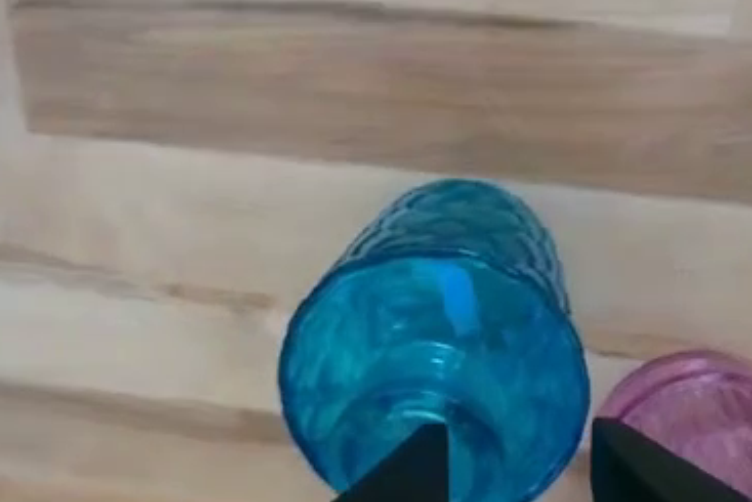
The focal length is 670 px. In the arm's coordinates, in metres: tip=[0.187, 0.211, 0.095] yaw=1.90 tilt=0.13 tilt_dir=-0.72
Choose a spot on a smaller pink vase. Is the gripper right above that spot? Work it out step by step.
Smaller pink vase: pixel (697, 398)
Spot straight below the gripper: (532, 253)
Error right in the picture ~ 0.052 m
Error up in the picture ~ -0.039 m
Picture right, in the arm's axes = (cos(yaw), sin(yaw)) = (cos(1.90), sin(1.90)) = (-0.323, 0.946)
Picture up, in the arm's axes = (-sin(yaw), cos(yaw)) = (-0.946, -0.323)
Move = error right * picture right + error up * picture up = 0.052 * (-0.323, 0.946) + (-0.039) * (-0.946, -0.323) = (0.020, 0.062) m
Target = tip + move = (0.187, 0.211) + (0.020, 0.062) = (0.207, 0.273) m
Length of the move = sqrt(0.020**2 + 0.062**2) = 0.065 m
Lined up (within 0.02 m)? 0.065 >= 0.02, so no
